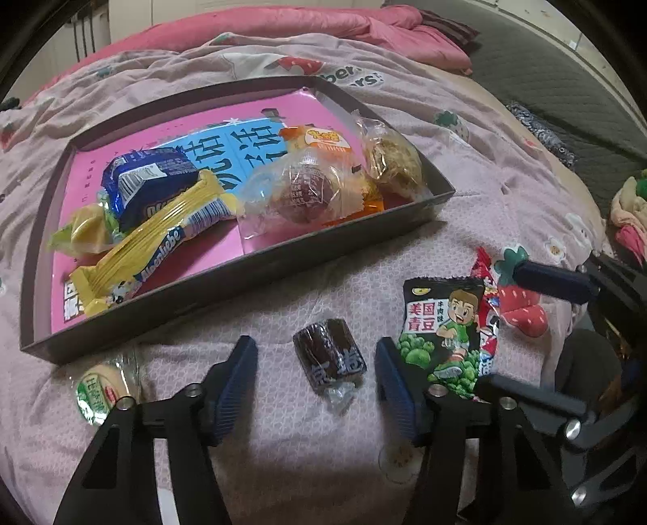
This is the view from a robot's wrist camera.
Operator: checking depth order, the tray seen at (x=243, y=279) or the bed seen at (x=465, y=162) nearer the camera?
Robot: the tray
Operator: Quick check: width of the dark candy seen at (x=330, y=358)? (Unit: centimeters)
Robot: approximately 3 cm
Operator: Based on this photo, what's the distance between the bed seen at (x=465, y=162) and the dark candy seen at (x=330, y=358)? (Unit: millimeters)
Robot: approximately 272 mm
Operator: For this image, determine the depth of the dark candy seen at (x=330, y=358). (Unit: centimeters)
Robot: approximately 11 cm
